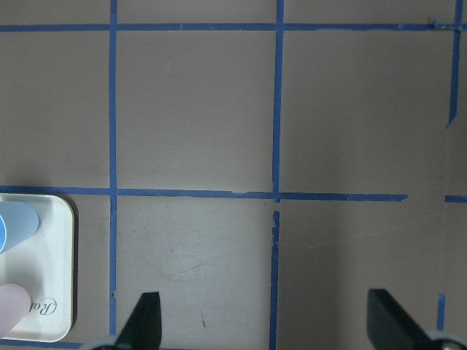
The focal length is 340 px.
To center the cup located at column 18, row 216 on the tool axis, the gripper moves 31 centimetres to the left and 3 centimetres down.
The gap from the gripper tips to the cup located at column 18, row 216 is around 43 centimetres.
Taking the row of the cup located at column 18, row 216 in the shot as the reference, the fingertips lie below it.
